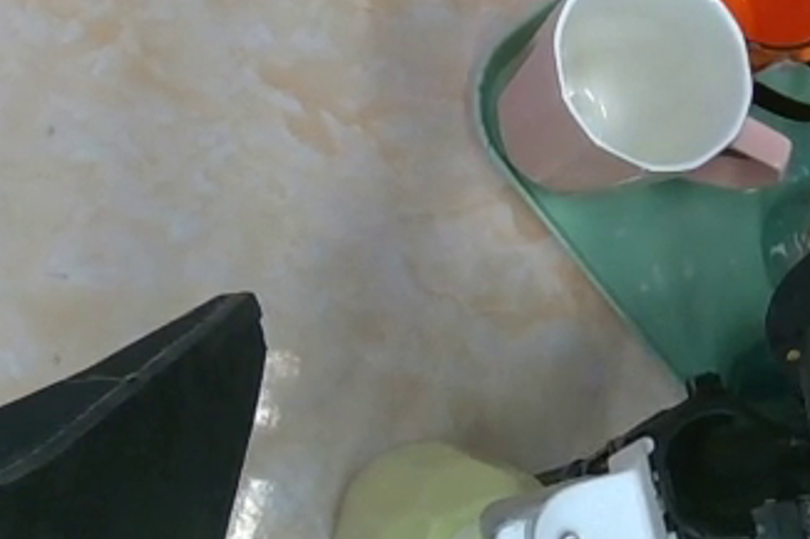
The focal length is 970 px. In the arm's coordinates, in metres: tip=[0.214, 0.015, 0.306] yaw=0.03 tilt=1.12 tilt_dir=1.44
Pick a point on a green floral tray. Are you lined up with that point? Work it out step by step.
Green floral tray: pixel (669, 249)
Where the gripper would land if lowered vertically: (314, 387)
Gap right in the image ~ 0.170 m
Gap up in the image ~ 0.070 m
Image right, in the arm's axes = (cos(yaw), sin(yaw)) = (cos(0.03), sin(0.03)) = (1.000, 0.030)
Image up, in the arm's axes = (-sin(yaw), cos(yaw)) = (-0.030, 1.000)
Move = gap right * image right + gap up * image up = 0.170 * (1.000, 0.030) + 0.070 * (-0.030, 1.000) = (0.168, 0.075) m
Target = tip + move = (0.214, 0.015) + (0.168, 0.075) = (0.382, 0.090) m
Distance to move = sqrt(0.168**2 + 0.075**2) = 0.184 m
Lined up (within 0.02 m)? 0.184 >= 0.02, so no
